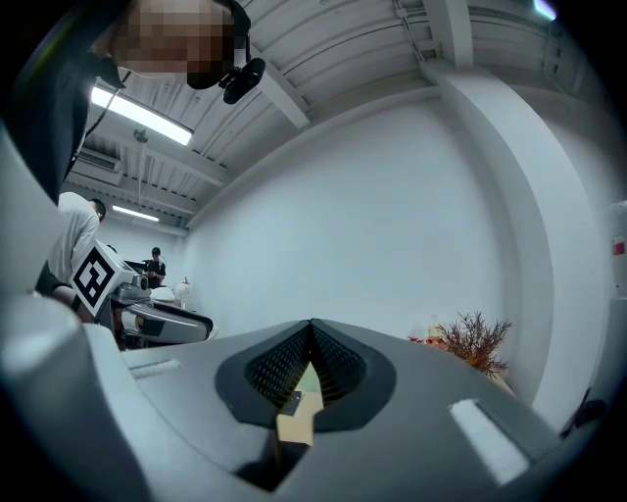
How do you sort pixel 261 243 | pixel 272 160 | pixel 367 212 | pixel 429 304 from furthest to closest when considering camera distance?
pixel 272 160 > pixel 261 243 > pixel 367 212 > pixel 429 304

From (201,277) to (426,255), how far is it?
3344 mm

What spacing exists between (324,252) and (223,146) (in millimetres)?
2592

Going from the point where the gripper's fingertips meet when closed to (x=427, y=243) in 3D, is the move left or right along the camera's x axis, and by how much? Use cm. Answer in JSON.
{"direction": "right", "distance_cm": 65.9}

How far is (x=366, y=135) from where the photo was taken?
3.622 ft

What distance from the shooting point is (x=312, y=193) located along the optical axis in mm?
1302

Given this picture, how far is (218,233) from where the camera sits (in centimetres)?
232.3

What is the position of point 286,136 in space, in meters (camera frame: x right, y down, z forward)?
(-0.359, -1.512, 1.694)

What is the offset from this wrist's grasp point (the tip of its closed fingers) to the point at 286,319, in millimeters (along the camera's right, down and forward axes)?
(-215, 528, 1047)

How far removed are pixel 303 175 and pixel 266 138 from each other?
1.27 meters

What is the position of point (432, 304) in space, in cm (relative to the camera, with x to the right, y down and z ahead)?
(63.7, 29.5, 63.8)

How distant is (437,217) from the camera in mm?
712

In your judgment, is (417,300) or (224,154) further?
(224,154)

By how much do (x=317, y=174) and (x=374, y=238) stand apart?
0.84 m

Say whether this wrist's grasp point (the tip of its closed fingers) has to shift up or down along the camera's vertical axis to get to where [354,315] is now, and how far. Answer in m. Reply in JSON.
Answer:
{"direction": "down", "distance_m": 0.360}

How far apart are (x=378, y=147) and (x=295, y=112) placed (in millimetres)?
1000

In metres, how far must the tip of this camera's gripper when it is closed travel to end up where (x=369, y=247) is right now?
0.89

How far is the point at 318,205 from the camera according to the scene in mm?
1224

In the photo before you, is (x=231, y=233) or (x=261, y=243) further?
(x=231, y=233)

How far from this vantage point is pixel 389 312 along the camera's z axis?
2.479 ft

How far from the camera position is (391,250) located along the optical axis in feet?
2.73

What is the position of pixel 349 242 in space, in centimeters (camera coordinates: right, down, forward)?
(24.8, -4.6, 100.0)

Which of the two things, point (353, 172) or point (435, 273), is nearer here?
point (435, 273)

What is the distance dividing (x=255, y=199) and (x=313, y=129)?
3.713 feet

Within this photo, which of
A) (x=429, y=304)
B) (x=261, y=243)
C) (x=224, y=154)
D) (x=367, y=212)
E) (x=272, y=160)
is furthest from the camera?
(x=224, y=154)

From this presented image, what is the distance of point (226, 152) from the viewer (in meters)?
2.15

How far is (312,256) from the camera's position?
115.0cm
